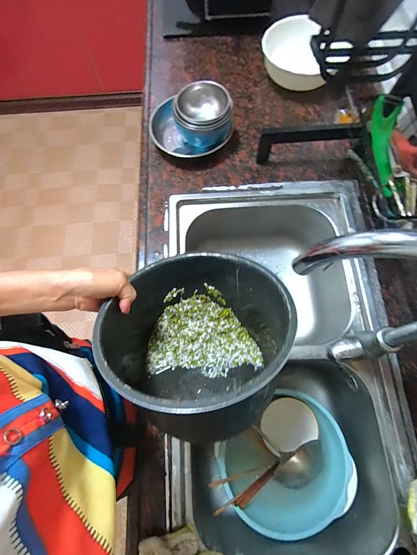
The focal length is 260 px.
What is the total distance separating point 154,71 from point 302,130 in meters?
0.494

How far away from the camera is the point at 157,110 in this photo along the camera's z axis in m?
0.690

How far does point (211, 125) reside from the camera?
623 mm

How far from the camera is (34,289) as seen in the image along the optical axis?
300 millimetres

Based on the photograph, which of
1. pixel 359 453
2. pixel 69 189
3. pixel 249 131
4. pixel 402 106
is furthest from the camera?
pixel 69 189

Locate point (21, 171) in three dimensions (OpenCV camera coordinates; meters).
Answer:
(-1.221, -0.679, 1.652)

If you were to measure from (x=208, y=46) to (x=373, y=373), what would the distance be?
3.254ft

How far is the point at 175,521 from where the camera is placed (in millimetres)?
405

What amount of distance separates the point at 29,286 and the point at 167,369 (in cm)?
23.6

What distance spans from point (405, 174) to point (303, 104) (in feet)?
1.343

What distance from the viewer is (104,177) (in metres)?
1.682

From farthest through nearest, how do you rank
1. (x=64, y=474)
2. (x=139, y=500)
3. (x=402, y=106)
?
(x=402, y=106) → (x=139, y=500) → (x=64, y=474)

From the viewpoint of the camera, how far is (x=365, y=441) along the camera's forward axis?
1.848 ft

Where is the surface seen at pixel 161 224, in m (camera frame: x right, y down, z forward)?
(-0.115, -0.124, 0.619)

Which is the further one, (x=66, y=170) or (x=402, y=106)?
(x=66, y=170)

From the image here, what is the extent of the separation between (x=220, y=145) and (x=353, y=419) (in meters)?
0.728

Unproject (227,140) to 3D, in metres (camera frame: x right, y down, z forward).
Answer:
(0.043, -0.329, 0.654)

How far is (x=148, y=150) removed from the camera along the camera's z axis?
69.1cm

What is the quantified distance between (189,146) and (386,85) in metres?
0.416

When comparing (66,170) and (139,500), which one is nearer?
(139,500)

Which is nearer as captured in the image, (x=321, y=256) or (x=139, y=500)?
(x=321, y=256)

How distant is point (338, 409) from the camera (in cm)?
63.3

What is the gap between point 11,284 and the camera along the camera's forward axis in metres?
0.293
